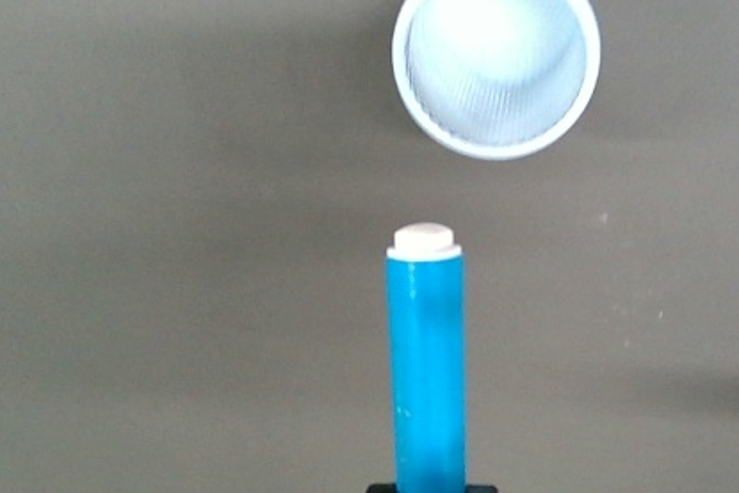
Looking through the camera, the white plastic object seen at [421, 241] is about 13.5 cm away.
